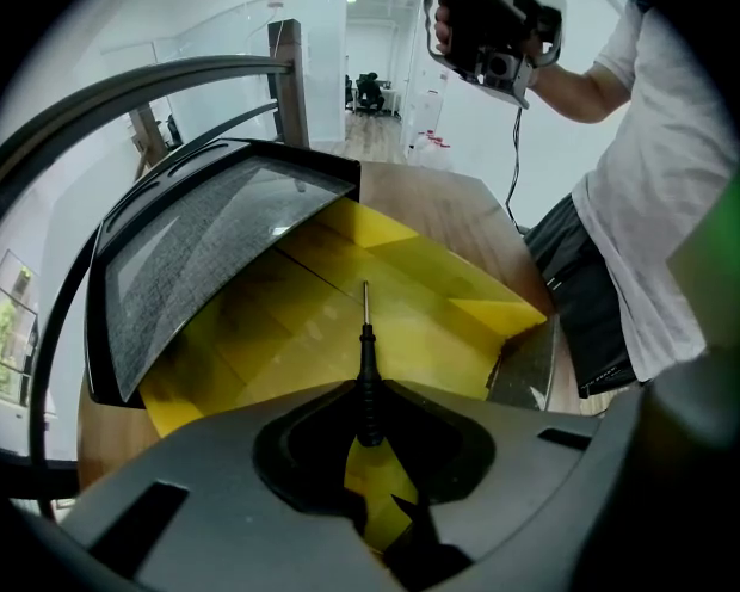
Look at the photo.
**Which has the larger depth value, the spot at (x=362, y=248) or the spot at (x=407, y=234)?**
spot at (x=362, y=248)

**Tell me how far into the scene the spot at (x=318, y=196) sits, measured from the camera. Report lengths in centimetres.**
11.9

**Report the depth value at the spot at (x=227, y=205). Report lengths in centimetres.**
10.9

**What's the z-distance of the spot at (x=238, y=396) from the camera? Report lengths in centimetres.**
10.4

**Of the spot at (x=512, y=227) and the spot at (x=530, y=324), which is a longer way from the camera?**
spot at (x=512, y=227)

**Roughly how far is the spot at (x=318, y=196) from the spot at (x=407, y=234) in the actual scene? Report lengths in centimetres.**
7.2

